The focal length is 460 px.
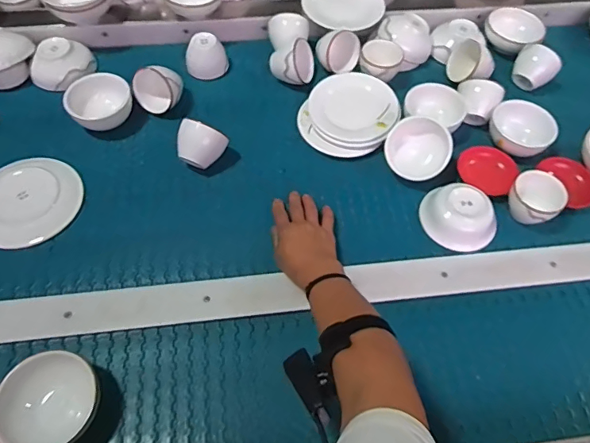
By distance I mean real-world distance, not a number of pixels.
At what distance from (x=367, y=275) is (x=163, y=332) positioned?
0.279 m

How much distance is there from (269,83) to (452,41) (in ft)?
1.163

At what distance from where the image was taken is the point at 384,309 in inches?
24.44

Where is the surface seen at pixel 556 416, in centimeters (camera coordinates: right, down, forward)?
(31.7, 23.6, 55.5)

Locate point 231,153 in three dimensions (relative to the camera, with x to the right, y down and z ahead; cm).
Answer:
(-9.9, -10.6, 72.7)

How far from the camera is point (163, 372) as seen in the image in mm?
568

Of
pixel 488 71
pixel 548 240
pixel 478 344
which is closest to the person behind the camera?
pixel 478 344

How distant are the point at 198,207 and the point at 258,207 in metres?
0.099

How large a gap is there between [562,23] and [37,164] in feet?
3.236

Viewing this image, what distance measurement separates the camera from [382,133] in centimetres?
74.6

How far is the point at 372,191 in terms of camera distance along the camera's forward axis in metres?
0.723

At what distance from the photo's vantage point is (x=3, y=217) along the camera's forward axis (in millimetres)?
663

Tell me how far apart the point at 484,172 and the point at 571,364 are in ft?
0.958

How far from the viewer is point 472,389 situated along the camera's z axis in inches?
22.43

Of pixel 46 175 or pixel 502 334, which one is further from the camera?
pixel 46 175

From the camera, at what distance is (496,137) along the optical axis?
0.739 m

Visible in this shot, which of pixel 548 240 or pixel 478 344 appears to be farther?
pixel 548 240

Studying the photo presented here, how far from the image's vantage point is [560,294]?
2.083 feet

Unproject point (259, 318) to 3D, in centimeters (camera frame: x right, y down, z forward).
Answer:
(-4.7, 12.8, 60.9)

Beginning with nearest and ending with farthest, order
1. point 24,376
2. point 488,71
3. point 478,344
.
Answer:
1. point 24,376
2. point 478,344
3. point 488,71

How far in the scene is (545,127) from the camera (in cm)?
74.4

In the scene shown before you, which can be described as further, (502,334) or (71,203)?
(71,203)

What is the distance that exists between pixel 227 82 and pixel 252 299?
41.2 centimetres
